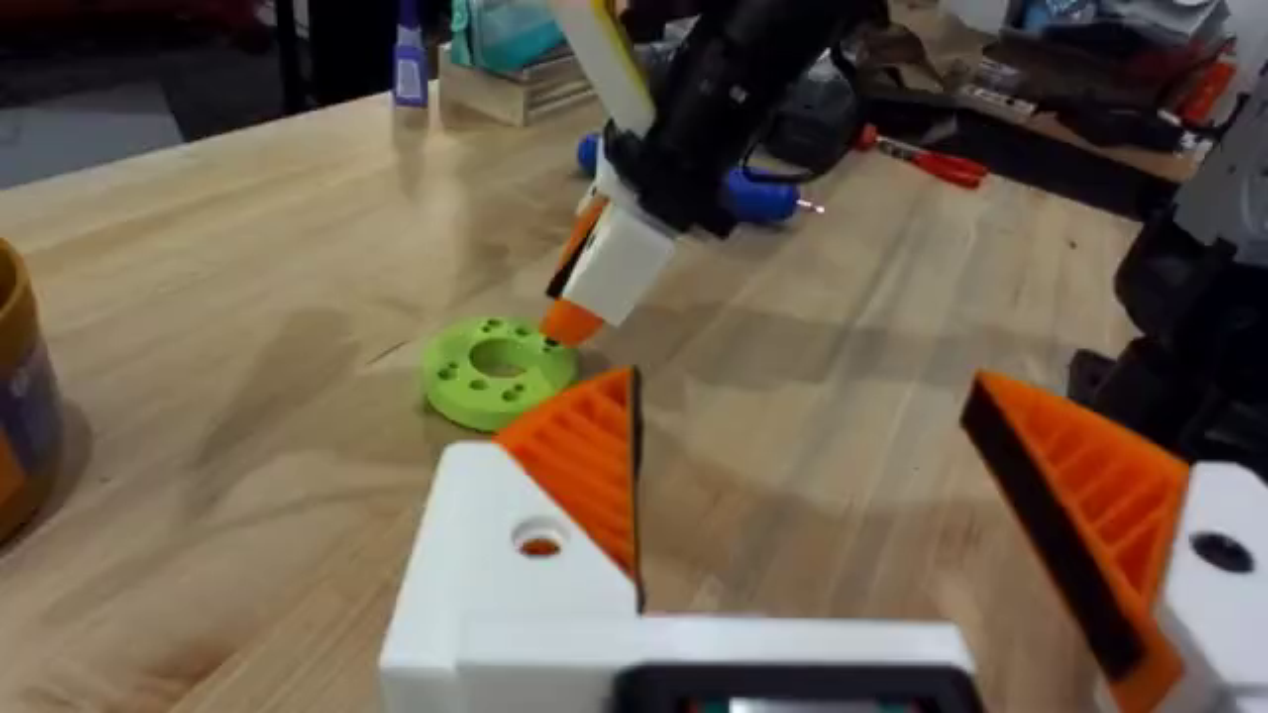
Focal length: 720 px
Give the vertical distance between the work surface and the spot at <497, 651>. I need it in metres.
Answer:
Approx. 0.200 meters.
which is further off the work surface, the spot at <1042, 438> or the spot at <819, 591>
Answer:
The spot at <1042, 438>.
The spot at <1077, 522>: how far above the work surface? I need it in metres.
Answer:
Approx. 0.200 meters.
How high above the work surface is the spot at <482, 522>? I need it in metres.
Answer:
Approx. 0.194 meters.
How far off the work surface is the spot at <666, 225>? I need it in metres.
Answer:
Approx. 0.126 meters.
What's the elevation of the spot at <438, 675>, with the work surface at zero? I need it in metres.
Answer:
Approx. 0.193 meters.
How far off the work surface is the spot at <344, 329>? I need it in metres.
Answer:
Approx. 0.000 meters.
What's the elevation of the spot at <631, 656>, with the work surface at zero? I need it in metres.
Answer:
Approx. 0.207 meters.
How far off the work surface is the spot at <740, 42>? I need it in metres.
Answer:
Approx. 0.210 meters.
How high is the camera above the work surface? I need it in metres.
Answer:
Approx. 0.280 meters.
